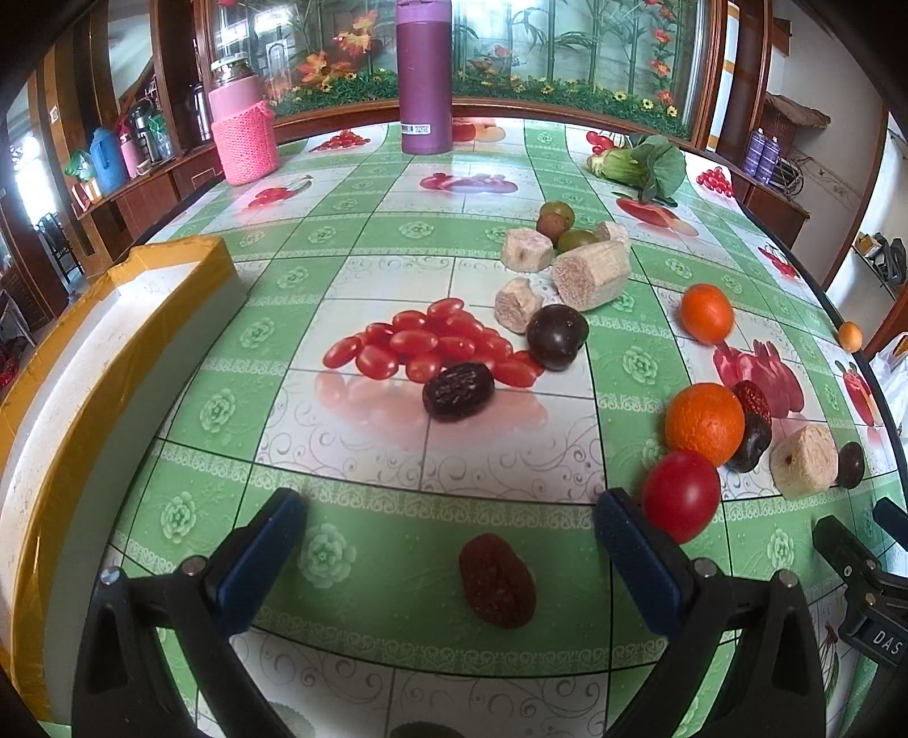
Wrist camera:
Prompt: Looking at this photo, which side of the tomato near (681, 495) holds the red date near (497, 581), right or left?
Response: left

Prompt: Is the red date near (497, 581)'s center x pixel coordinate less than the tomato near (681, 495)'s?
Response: yes

